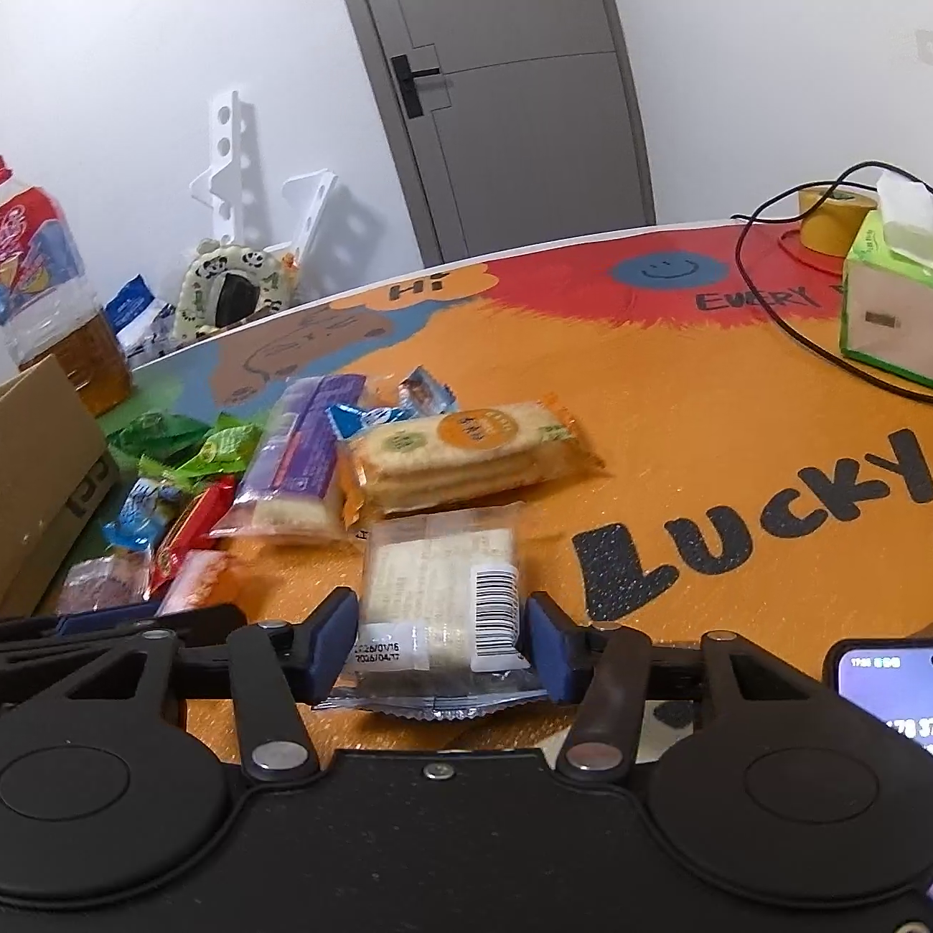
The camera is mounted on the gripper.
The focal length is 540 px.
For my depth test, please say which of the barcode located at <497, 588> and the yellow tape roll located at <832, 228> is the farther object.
the yellow tape roll

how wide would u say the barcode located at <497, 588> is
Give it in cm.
approximately 1.1 cm

